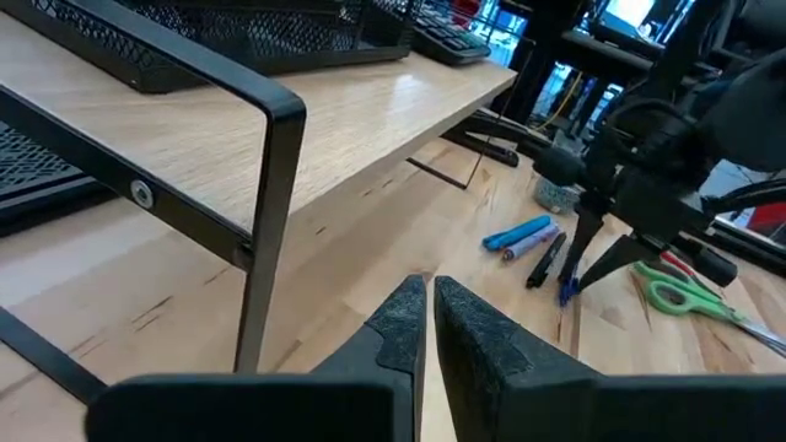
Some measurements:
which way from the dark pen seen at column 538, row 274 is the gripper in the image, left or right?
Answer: left
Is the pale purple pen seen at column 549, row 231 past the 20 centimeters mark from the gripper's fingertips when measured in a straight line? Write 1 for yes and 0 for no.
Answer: 1
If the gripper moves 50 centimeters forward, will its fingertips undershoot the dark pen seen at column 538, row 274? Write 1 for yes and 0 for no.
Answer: 0
